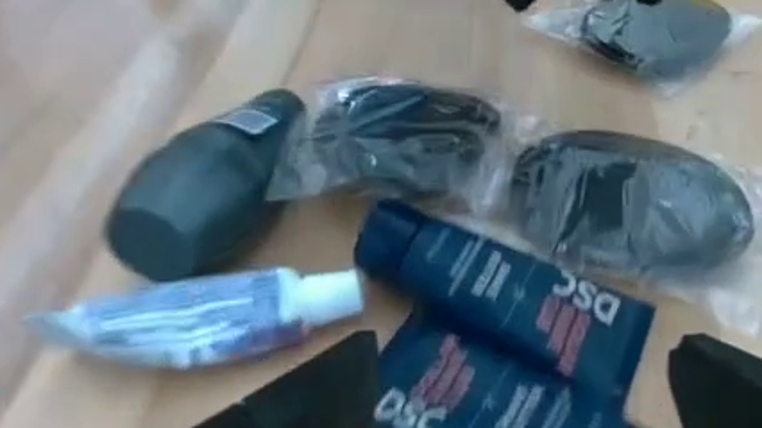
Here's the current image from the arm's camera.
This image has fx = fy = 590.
Prompt: How far from the camera would you say the white tube located at column 195, row 319 is?
Options: 32.7 cm | 10.5 cm | 18.6 cm
Response: 18.6 cm

Prompt: What's the minimum gripper opening that fits around the white tube located at column 195, row 319?
Options: 2.9 cm | 1.9 cm | 4.6 cm | 1.2 cm
Response: 2.9 cm

Prompt: I'd like the real length of the white tube located at column 195, row 319, please.
Options: 9.6 cm | 17.1 cm
Response: 9.6 cm

